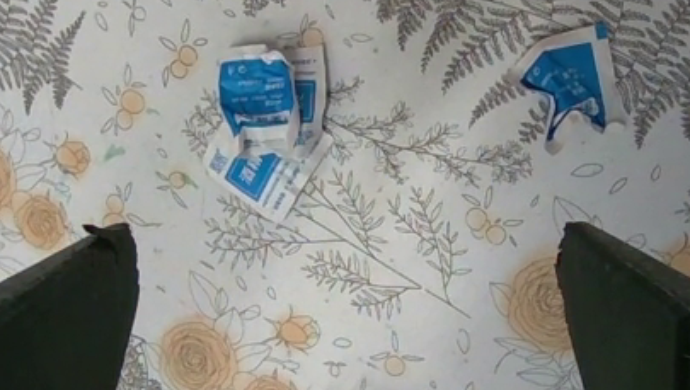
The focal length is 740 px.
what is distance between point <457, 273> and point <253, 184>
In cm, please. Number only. 9.9
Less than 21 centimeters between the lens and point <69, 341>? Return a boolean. true
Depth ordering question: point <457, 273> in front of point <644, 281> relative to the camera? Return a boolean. false
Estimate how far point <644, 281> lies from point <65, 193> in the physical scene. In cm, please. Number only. 32.0
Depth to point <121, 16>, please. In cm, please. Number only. 34.5
